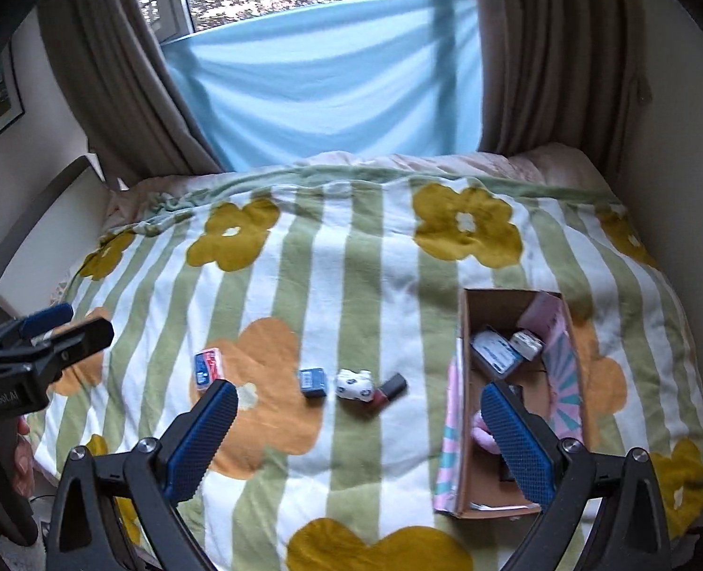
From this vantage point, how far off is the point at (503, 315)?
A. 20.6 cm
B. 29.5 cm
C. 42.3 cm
C
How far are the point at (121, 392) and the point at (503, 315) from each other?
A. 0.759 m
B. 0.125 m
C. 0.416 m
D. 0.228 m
A
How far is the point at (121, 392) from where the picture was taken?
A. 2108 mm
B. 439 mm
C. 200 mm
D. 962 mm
B
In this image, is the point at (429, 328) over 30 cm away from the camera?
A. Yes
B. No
A
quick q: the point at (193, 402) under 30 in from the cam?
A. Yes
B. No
A
